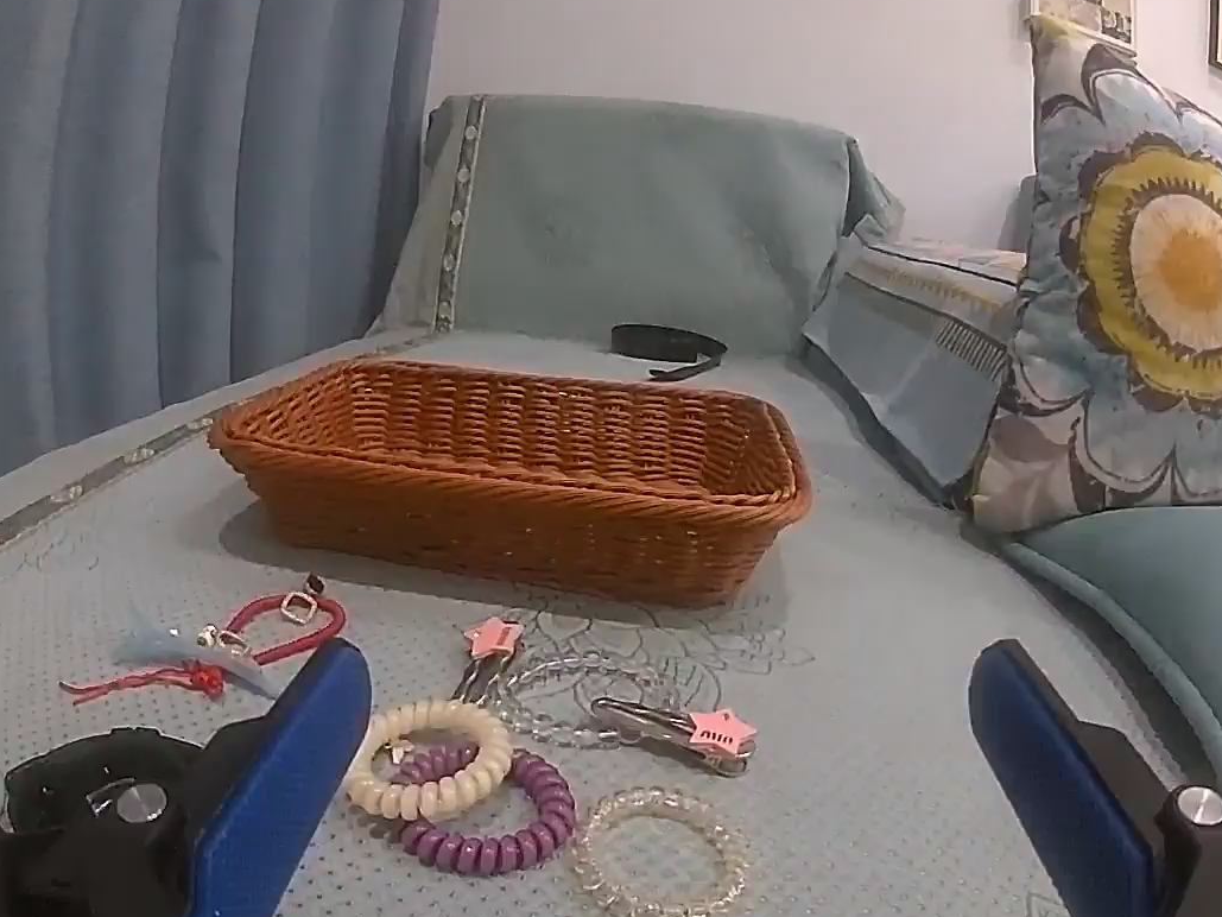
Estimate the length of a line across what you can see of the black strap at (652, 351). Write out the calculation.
Actual size ≈ 17.3 cm
Edge pixels: (611, 346), (720, 361)
Size in the image = √((720 - 611)² + (361 - 346)²) = 110 px
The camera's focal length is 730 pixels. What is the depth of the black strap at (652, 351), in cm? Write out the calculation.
Depth = focal length · actual size / size in the image = 730 · 17.3 / 110 = 114.8 cm
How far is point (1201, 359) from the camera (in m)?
0.383
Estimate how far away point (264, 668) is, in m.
0.244
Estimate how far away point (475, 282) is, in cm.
123.1
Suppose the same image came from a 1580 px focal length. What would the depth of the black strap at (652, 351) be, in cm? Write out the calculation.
Depth = focal length · actual size / size in the image = 1580 · 17.3 / 110 = 248.5 cm
